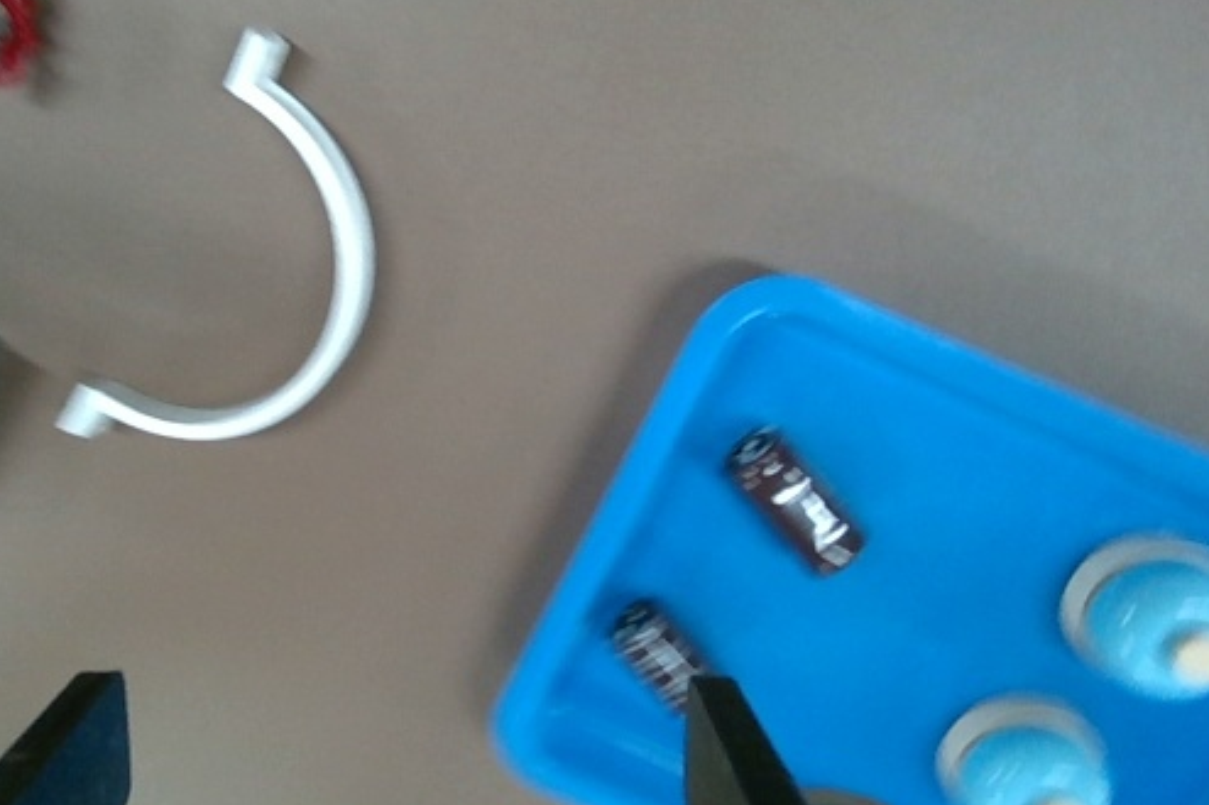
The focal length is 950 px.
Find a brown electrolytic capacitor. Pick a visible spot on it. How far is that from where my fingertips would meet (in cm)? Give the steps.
Where the fingertips would meet: pixel (405, 725), depth ≈ 16.4 cm
Brown electrolytic capacitor: pixel (764, 466), depth ≈ 38.9 cm
Ahead = object depth − fingertip depth = 38.9 − 16.4 = 22.5 cm
Right of the fingertips ≈ 13.3 cm
Down from the fingertips ≈ -2.2 cm
Total distance = √(ahead² + right² + down²) = √(22.5² + 13.3² + (-2.2)²) = 26.2 cm
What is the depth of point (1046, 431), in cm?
38.6
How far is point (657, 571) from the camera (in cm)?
43.0
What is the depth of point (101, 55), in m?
0.40
